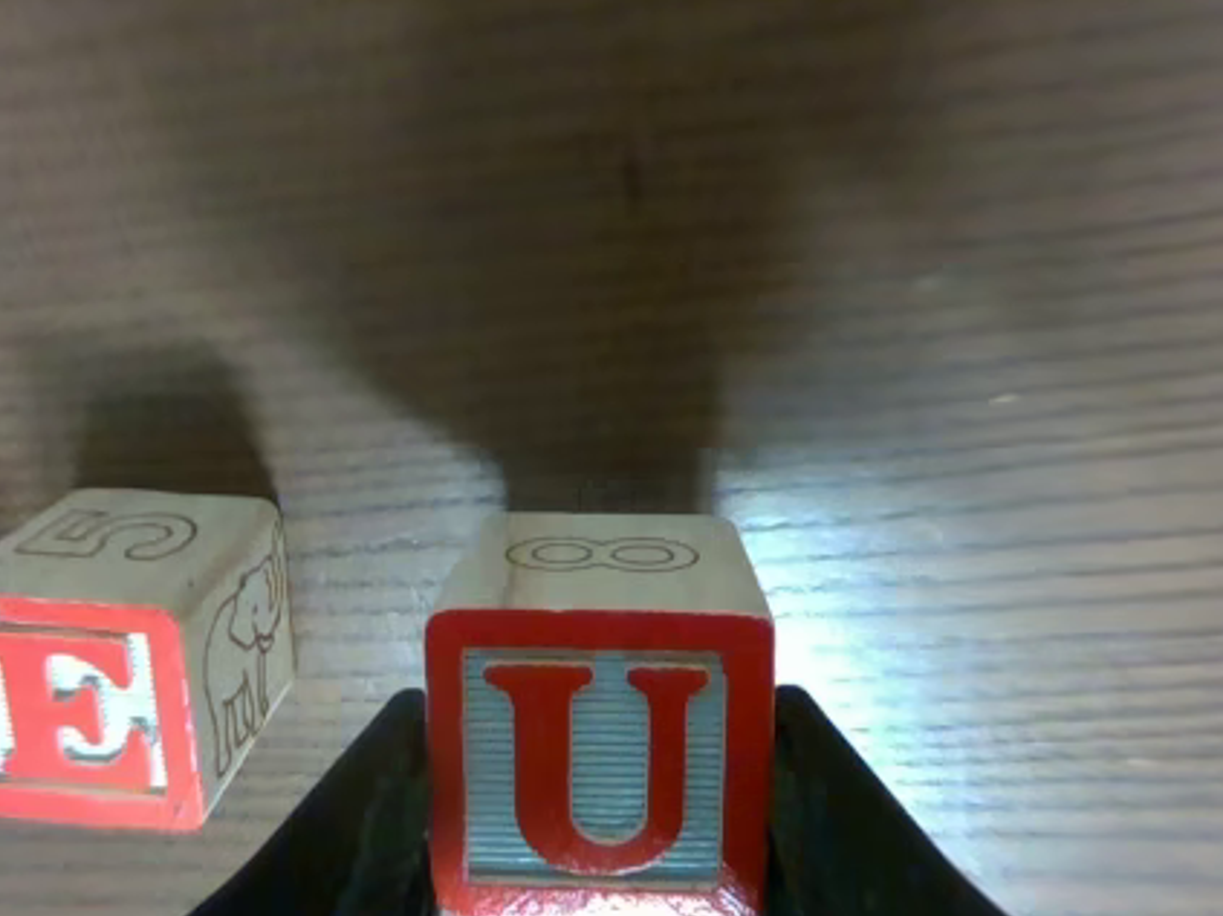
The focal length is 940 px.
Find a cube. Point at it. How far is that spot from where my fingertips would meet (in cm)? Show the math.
Where the fingertips would meet: pixel (570, 746), depth ≈ 9.5 cm
Cube: pixel (602, 619), depth ≈ 7.9 cm
Forward = object depth − fingertip depth = 7.9 − 9.5 = -1.6 cm
Right of the fingertips ≈ 0.3 cm
Down from the fingertips ≈ -1.7 cm
Straight-line distance = √(forward² + right² + down²) = √((-1.6)² + 0.3² + (-1.7)²) = 2.4 cm
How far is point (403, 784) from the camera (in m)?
0.08
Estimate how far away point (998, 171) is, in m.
0.11
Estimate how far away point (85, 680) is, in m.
0.10
